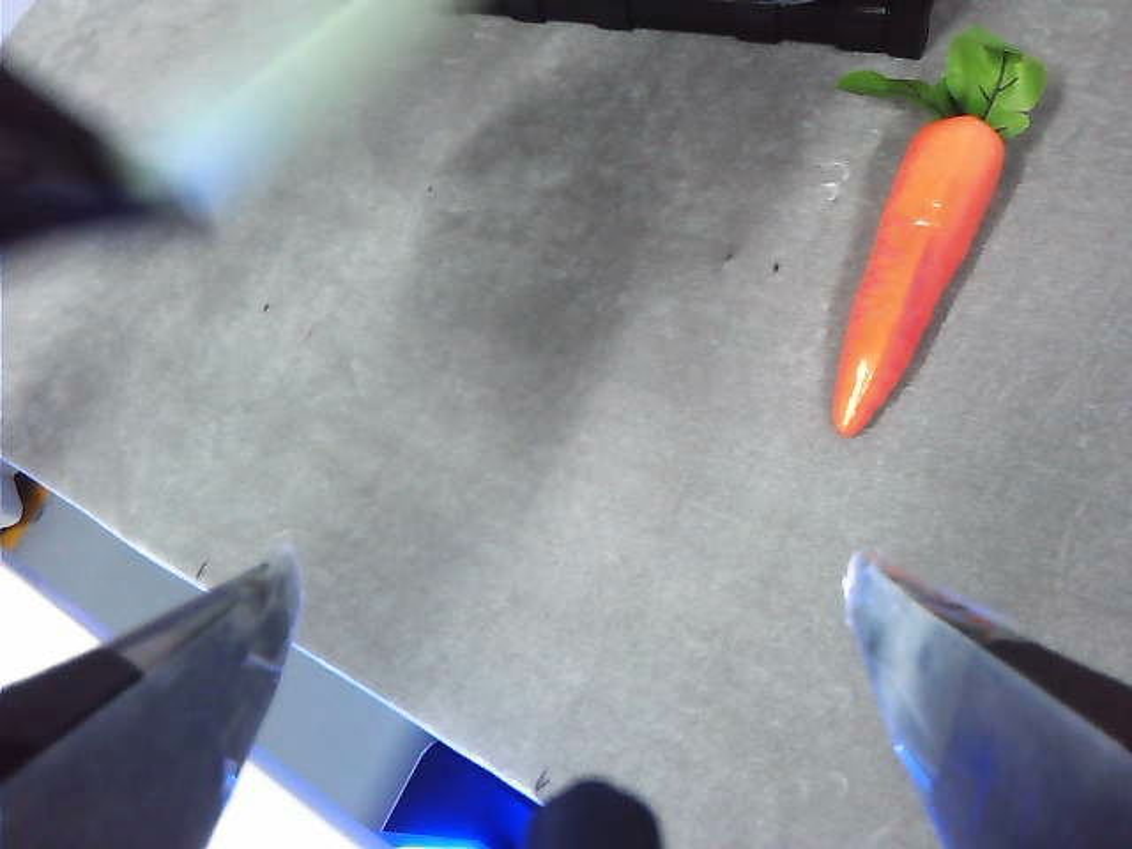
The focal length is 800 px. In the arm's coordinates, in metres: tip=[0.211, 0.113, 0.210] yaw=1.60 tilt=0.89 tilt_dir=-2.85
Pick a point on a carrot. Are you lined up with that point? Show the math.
Carrot: pixel (920, 266)
Going straight down, the gripper lands at: (733, 725)
Offset right in the image ≈ 0.093 m
Offset up in the image ≈ 0.167 m
Image right, in the arm's axes = (cos(yaw), sin(yaw)) = (cos(1.60), sin(1.60)) = (-0.029, 1.000)
Image up, in the arm's axes = (-sin(yaw), cos(yaw)) = (-1.000, -0.029)
Move = offset right × image right + offset up × image up = 0.093 × (-0.029, 1.000) + 0.167 × (-1.000, -0.029) = (-0.170, 0.088) m
Target = tip + move = (0.211, 0.113) + (-0.170, 0.088) = (0.041, 0.201) m
Distance to move = √((-0.170)² + 0.088²) = 0.191 m
Lined up (within 0.02 m)? 0.191 ≥ 0.02, so no
